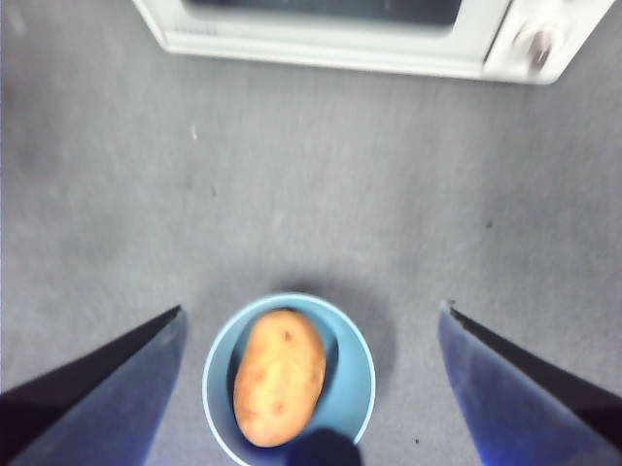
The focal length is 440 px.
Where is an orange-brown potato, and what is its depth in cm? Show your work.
Position in the image: (281, 376)
Edges: (258, 444), (301, 314)
Span in pixels = sqrt((301 - 258)**2 + (444 - 314)**2) = 137 px
Actual span ~ 9.2 cm
Depth = focal length * actual span / span in pixels = 440 * 9.2 / 137 = 29.5 cm
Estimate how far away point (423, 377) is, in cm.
35.3
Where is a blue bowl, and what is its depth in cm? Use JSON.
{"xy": [353, 387], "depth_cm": 32.3}
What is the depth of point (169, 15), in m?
0.379
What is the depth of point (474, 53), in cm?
36.8
